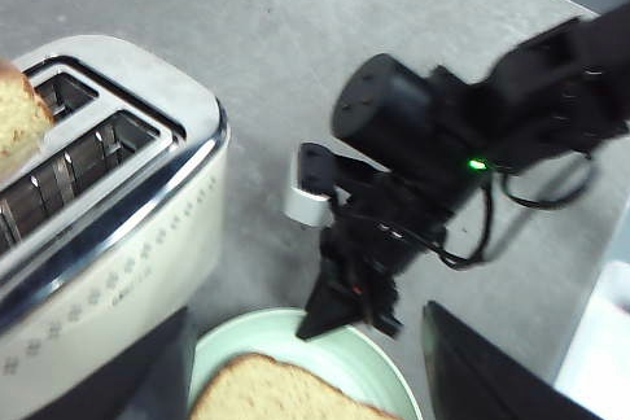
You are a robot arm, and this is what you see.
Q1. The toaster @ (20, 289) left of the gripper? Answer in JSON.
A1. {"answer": true}

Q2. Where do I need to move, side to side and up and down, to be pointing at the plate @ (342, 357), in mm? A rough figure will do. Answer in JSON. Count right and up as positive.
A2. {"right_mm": 26, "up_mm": -242}

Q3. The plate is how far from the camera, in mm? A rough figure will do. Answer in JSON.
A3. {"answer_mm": 495}

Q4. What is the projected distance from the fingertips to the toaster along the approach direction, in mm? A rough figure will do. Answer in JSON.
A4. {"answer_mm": 156}

